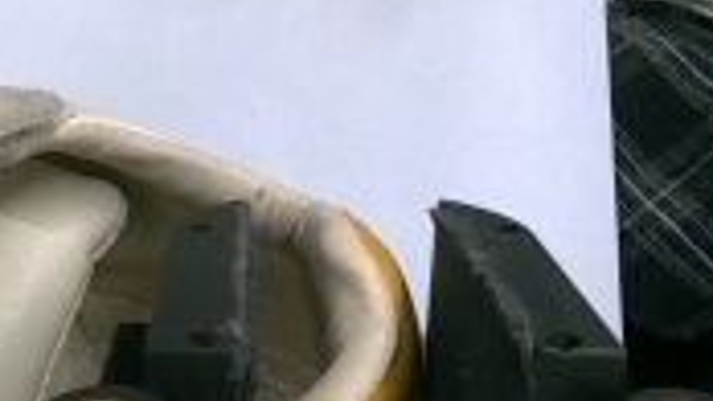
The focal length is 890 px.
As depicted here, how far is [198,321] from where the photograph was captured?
0.077 metres

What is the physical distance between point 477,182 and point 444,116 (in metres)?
0.020

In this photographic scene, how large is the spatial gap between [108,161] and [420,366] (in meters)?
0.050

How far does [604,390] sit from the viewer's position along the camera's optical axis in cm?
7.5

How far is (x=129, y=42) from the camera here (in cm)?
21.2

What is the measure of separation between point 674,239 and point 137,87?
19.2 centimetres

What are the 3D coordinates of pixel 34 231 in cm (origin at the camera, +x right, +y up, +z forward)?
(-4.2, -0.4, 11.2)

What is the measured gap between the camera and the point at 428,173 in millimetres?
209

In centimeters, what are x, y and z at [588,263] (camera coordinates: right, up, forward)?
(5.1, -1.4, 20.3)

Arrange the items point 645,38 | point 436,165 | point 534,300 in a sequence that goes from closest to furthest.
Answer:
1. point 534,300
2. point 436,165
3. point 645,38

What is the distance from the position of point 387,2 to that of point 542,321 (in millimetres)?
175

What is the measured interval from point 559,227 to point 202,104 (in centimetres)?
8.6

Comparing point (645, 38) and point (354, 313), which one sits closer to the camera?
point (354, 313)

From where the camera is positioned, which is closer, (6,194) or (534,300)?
(534,300)

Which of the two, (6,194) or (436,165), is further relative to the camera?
(436,165)

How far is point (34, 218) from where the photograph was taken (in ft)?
0.373

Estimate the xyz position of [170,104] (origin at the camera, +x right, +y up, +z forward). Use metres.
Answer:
(-0.043, 0.022, 0.203)

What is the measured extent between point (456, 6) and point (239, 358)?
0.620 ft

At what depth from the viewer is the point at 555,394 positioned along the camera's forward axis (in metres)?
0.074

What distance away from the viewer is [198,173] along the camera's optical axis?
0.397 ft

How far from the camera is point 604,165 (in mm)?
223

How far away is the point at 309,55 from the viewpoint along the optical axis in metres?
0.223

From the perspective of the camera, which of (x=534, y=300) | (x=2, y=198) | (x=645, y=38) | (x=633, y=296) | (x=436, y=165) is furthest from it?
(x=645, y=38)
